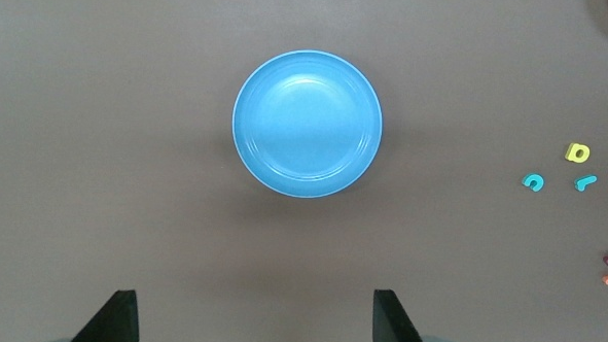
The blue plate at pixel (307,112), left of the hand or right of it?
right
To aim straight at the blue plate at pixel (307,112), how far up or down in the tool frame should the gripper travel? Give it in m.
up: 0.076 m
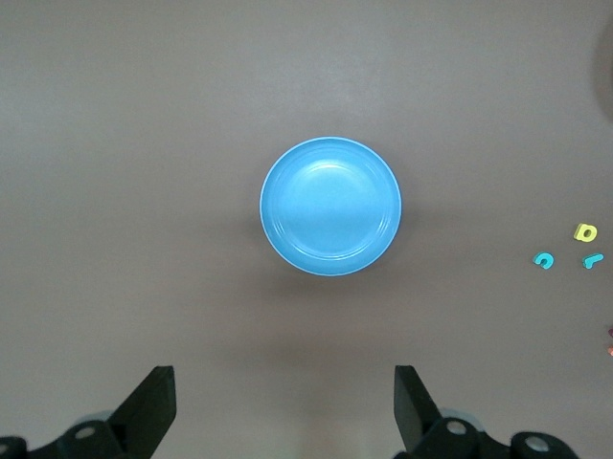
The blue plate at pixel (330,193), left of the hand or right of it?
right
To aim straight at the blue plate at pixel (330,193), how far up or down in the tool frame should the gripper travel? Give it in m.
up: 0.087 m
